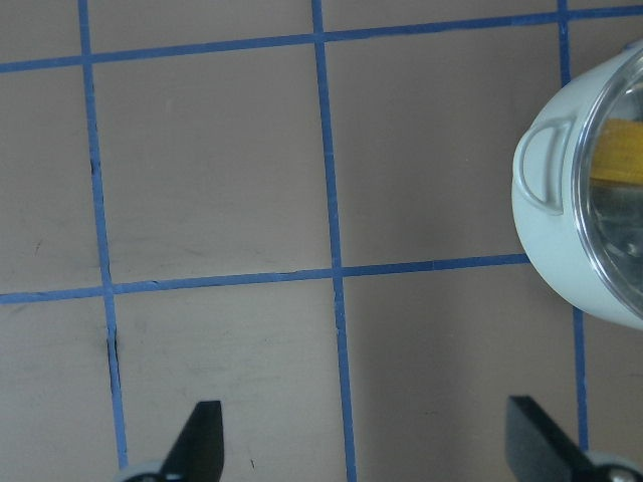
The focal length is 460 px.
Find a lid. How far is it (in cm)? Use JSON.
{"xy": [608, 163], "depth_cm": 37.2}
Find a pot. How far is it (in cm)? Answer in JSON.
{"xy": [577, 190], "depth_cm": 33.2}
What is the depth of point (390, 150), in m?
0.468
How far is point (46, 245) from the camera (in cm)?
48.3
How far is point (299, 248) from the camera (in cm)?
47.5
